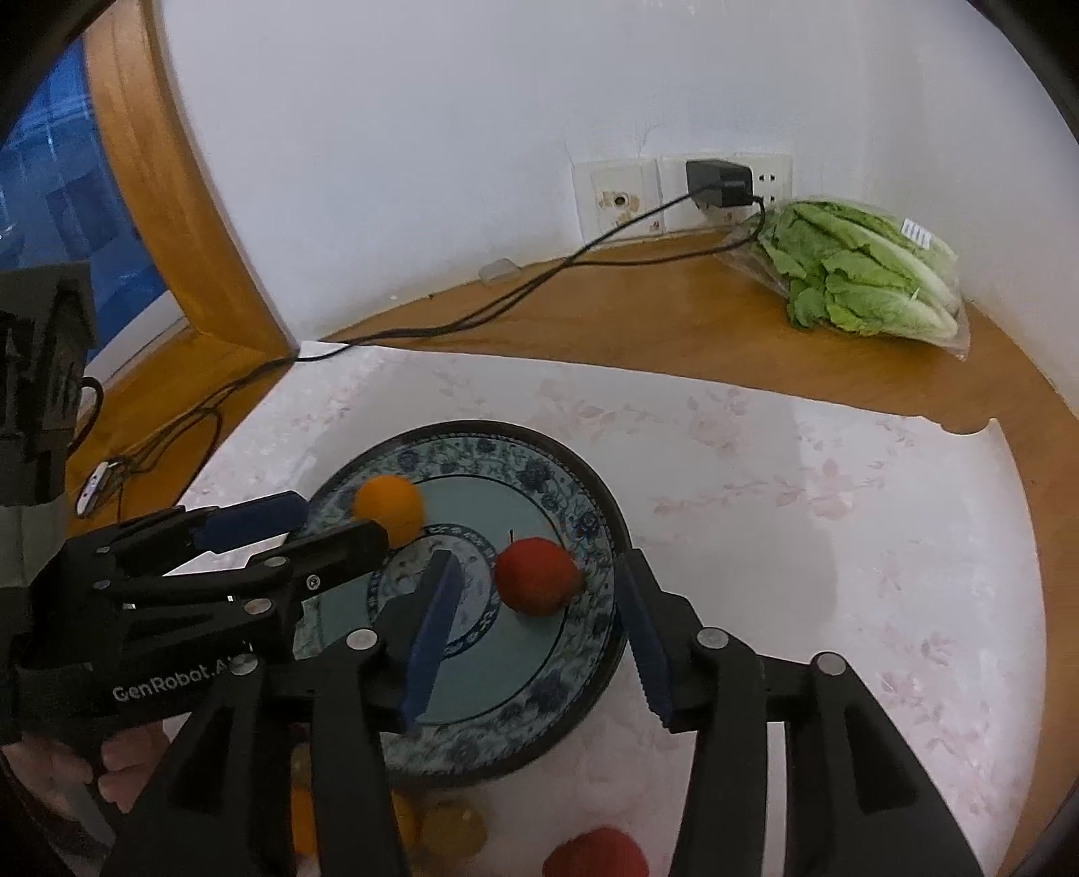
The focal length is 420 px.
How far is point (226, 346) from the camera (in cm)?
34.5
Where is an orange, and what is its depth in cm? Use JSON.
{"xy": [391, 500], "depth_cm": 17.6}
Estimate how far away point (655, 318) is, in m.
0.290
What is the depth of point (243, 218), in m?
0.273
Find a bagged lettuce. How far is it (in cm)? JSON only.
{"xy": [856, 269], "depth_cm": 22.4}
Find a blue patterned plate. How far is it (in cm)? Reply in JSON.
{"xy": [514, 683], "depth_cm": 14.0}
